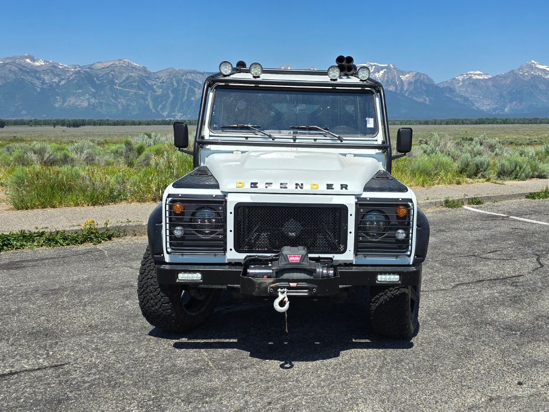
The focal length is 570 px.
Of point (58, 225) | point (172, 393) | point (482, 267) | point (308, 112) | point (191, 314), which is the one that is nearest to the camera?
point (172, 393)

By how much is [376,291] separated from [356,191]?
817mm

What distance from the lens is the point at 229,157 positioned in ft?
16.4

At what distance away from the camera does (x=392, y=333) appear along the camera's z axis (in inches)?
172

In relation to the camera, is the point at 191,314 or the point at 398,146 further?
the point at 398,146

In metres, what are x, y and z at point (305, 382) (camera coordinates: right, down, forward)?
(0.20, 1.16, 3.73)

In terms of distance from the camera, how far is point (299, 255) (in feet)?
12.7

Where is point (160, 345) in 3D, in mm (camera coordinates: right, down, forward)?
(-867, 1062, 4371)

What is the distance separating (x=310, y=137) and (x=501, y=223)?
5.39 meters

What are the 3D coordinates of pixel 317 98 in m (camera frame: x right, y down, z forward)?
(0.42, -1.05, 5.56)

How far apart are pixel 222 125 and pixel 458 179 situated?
1048cm

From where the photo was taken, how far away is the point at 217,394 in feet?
11.7

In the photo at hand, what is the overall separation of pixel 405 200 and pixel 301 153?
143 cm

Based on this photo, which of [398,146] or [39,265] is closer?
[398,146]

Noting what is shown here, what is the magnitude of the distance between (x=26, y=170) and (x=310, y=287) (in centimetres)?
935

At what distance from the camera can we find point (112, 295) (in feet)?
18.4

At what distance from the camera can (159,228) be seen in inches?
159

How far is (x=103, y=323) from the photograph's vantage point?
483 centimetres

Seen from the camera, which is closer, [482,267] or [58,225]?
[482,267]

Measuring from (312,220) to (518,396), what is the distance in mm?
1711

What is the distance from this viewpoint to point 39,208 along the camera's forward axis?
33.5ft

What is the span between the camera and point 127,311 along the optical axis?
16.8ft

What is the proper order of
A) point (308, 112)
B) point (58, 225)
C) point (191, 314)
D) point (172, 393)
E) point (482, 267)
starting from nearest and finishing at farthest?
point (172, 393)
point (191, 314)
point (308, 112)
point (482, 267)
point (58, 225)
